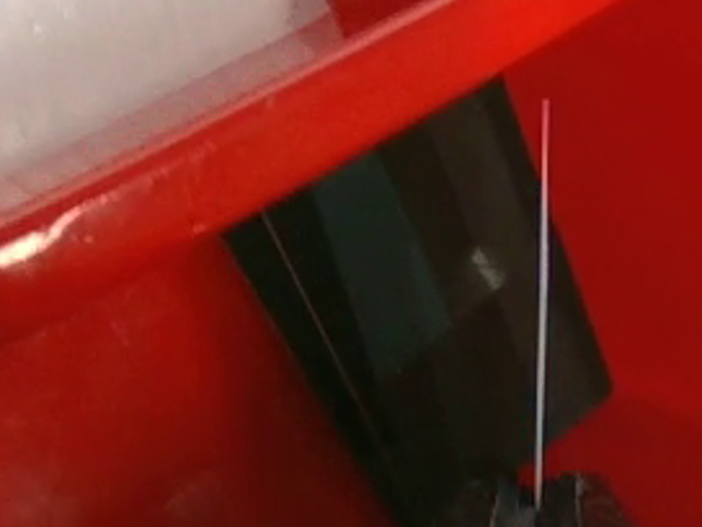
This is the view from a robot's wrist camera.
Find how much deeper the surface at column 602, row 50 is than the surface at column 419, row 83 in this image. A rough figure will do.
The surface at column 602, row 50 sits 2 inches further back.

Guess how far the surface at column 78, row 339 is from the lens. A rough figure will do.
I'd say 7 inches.

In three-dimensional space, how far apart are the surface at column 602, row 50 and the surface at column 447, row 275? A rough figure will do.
I get 2 inches.

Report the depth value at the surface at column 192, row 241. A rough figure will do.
Maybe 5 inches.

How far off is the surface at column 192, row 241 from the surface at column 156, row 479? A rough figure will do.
I'd say 4 inches.

